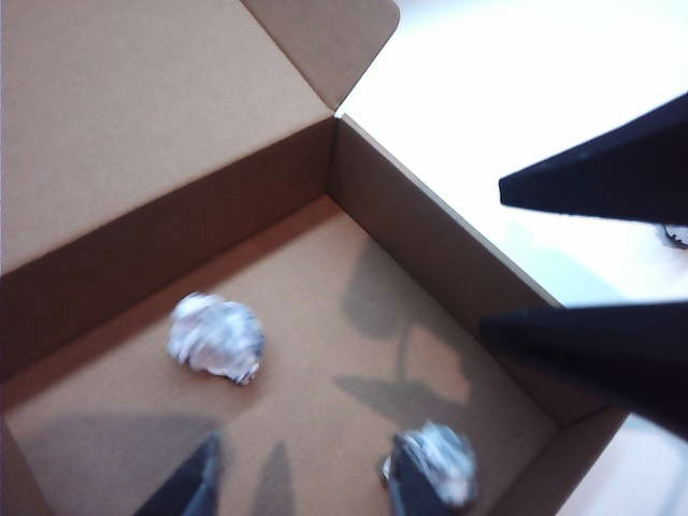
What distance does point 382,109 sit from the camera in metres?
0.354

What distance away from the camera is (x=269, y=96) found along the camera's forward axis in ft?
0.826

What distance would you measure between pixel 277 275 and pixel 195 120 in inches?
3.52

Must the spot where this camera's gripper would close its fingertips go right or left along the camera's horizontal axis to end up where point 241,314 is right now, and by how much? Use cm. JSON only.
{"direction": "left", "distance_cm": 4.3}

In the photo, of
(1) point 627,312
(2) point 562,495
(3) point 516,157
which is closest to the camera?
(1) point 627,312

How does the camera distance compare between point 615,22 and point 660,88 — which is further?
point 615,22

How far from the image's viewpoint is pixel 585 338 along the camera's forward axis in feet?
0.350

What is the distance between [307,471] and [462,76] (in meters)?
0.312

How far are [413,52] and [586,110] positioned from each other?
14.5 centimetres

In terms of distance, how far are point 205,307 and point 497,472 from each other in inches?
6.16

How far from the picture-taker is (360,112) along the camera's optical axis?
0.349 metres

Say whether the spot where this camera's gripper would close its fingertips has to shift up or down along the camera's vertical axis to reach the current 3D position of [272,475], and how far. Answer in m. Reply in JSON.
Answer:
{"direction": "down", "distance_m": 0.058}

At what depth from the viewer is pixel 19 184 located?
201 millimetres

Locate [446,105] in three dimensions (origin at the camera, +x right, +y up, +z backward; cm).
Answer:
(7.0, 11.5, -36.7)

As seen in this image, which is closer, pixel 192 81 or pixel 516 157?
pixel 192 81

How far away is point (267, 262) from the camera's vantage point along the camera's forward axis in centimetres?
27.2

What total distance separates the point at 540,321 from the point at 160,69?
0.216 m

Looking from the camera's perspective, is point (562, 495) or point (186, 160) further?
point (186, 160)

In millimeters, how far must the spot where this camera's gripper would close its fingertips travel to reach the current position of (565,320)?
65

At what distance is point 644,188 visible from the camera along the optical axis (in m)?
0.148

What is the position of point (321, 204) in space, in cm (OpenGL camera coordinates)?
(-1.9, 3.4, -29.9)

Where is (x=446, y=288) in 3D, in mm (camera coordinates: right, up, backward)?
(50, -16, -262)

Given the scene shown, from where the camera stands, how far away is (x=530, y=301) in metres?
0.220

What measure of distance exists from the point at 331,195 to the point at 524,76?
0.697 ft

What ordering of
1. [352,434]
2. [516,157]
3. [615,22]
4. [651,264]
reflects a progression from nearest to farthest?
[352,434] < [651,264] < [516,157] < [615,22]

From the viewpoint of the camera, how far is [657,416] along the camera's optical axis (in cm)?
9.9

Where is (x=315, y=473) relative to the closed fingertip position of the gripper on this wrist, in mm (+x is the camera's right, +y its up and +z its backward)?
(-8, -58, -124)
